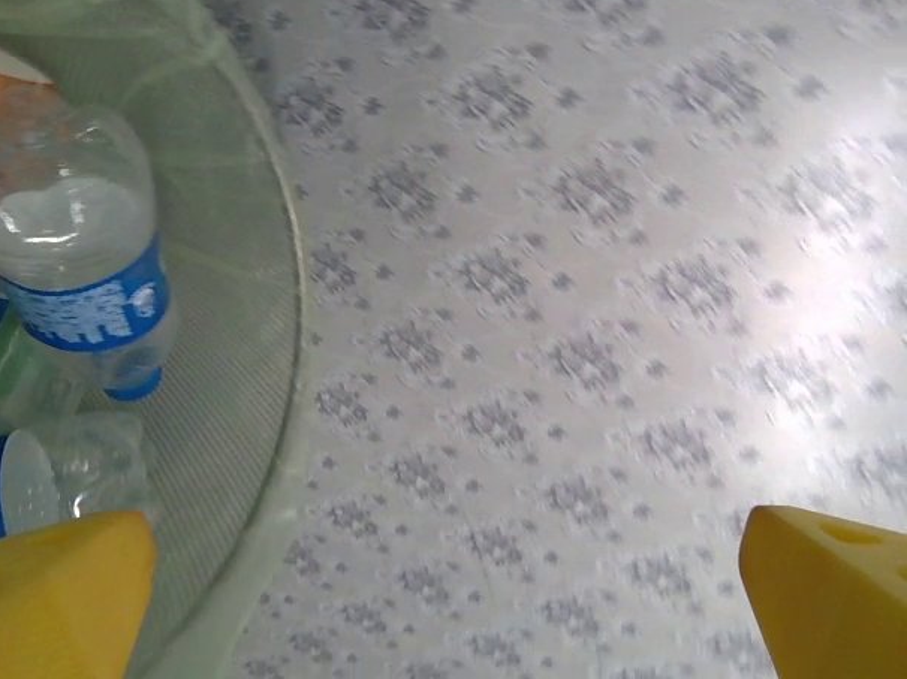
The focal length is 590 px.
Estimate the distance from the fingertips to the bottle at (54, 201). 187 mm
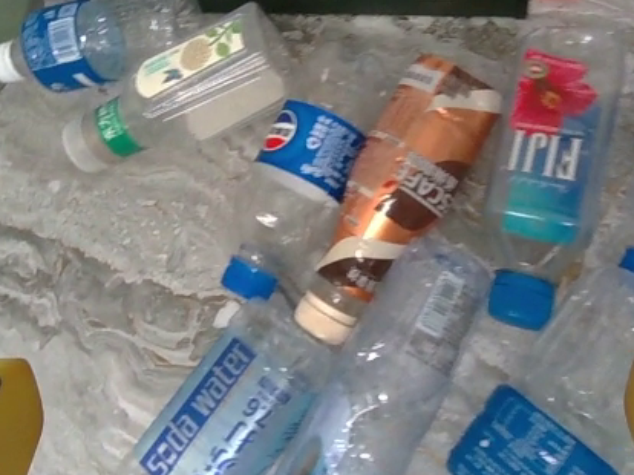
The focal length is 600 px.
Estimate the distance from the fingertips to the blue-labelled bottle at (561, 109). 250 mm
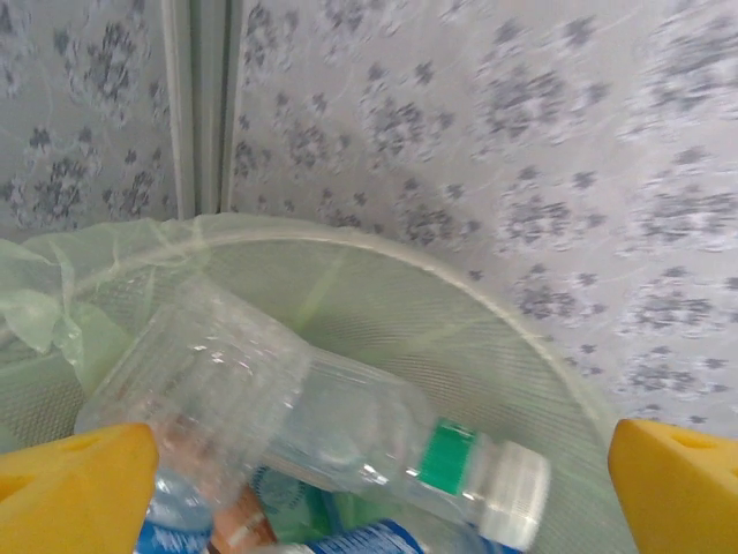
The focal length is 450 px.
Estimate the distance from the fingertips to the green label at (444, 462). 105 mm
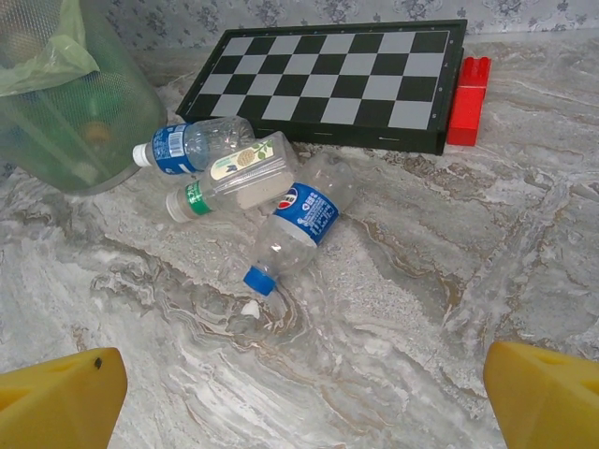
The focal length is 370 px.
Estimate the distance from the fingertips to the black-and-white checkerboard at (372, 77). 418 mm
